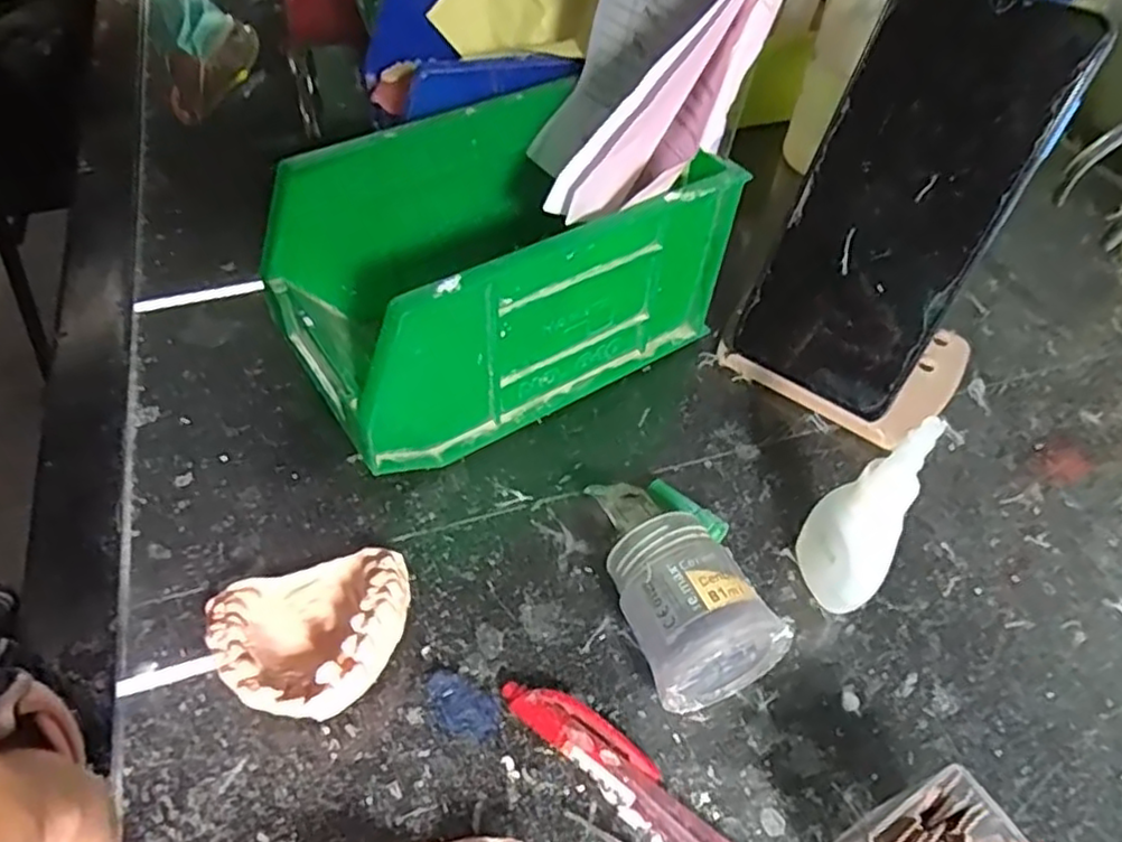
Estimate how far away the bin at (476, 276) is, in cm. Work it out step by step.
Edge pixels: (272, 315), (749, 171)
Actual size: about 20.9 cm
Size in the image = sqrt((749 - 272)^2 + (315 - 171)^2) = 498 px
Focal length: about 740 px
Distance from the camera = focal length * actual size / size in the image = 740 * 20.9 / 498 = 31.1 cm
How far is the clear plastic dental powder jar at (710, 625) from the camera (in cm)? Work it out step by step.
Edge pixels: (651, 518), (739, 692)
Actual size: about 6.4 cm
Size in the image = sqrt((739 - 651)^2 + (692 - 518)^2) = 195 px
Distance from the camera = focal length * actual size / size in the image = 740 * 6.4 / 195 = 24.3 cm
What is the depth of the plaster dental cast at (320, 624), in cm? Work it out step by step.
Edge pixels: (205, 628), (405, 628)
Actual size: about 6.5 cm
Size in the image = 405 - 205 = 200 px
Distance from the camera = focal length * actual size / size in the image = 740 * 6.5 / 200 = 24.1 cm
